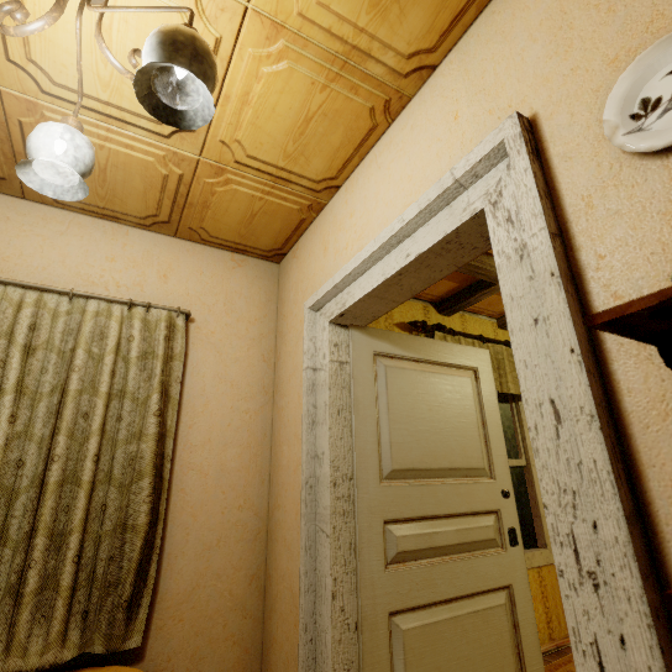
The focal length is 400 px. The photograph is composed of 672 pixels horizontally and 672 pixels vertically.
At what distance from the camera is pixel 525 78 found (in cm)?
119

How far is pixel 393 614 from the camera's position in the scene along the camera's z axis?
71.9 inches

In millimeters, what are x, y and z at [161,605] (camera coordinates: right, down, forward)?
(-889, 1377, 2130)

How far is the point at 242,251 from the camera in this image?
9.70ft

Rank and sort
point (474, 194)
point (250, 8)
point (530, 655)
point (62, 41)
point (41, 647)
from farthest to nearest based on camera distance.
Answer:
point (530, 655), point (41, 647), point (62, 41), point (250, 8), point (474, 194)

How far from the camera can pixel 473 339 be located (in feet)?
12.5

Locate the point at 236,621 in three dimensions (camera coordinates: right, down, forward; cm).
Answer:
(-54, 156, 227)

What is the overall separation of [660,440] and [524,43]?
1238 millimetres

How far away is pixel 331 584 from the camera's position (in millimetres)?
1749

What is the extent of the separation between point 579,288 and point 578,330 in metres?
0.12

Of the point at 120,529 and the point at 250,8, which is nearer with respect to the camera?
the point at 250,8

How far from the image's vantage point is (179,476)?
2349 mm

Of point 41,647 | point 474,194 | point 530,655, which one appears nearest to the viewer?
point 474,194

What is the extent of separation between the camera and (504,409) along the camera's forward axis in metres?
4.01

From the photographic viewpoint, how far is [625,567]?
2.44ft

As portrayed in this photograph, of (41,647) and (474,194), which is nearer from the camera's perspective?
(474,194)

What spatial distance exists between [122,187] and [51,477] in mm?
1577

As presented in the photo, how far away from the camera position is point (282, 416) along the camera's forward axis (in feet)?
8.41

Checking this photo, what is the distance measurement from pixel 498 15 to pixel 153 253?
231 cm

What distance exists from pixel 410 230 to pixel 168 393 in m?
1.65

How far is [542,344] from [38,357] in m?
2.31

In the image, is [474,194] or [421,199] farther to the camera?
[421,199]

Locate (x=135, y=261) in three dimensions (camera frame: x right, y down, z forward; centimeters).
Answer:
(-129, -49, 260)
